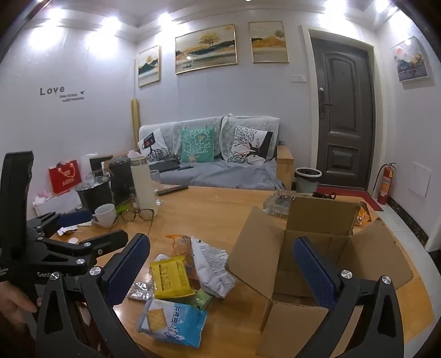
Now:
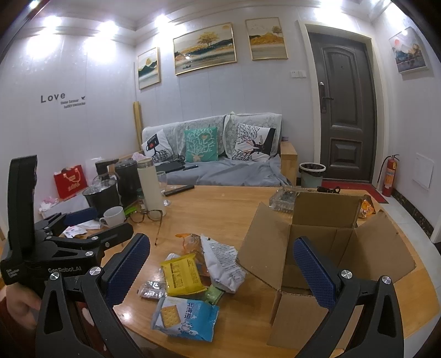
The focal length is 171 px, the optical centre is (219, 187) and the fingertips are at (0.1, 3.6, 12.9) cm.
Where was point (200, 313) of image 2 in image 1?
[187, 317]
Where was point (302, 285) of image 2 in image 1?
[295, 292]
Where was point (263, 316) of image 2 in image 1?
[253, 323]
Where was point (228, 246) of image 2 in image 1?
[219, 249]
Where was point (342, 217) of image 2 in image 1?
[338, 224]
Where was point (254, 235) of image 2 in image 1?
[246, 239]
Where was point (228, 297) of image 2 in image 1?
[217, 302]
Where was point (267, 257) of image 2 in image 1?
[259, 263]
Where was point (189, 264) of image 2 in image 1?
[178, 266]
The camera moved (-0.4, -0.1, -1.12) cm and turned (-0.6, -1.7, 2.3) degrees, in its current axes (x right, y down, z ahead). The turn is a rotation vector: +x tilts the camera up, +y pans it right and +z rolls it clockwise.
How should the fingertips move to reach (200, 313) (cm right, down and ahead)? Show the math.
Match in image 1: (187, 317)
Lens distortion: too large to triangulate
Depth by eye: about 21.4 cm
Right of the camera: about -3.1 cm
Down from the camera: about 19.8 cm
Offset = (right, down, depth) - fingertips = (-3.1, 19.8, 21.4) - (0.1, 3.6, 12.9) = (-3.2, 16.2, 8.5) cm
Between the fingers? no
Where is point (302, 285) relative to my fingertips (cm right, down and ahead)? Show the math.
Match in image 1: (295, 292)
Lens distortion: too large to triangulate
Depth by eye: about 26.7 cm
Right of the camera: about 16.3 cm
Down from the camera: about 19.4 cm
Offset = (right, down, depth) - fingertips = (16.3, 19.4, 26.7) - (0.1, 3.6, 12.9) = (16.2, 15.8, 13.8) cm
Between the fingers? no
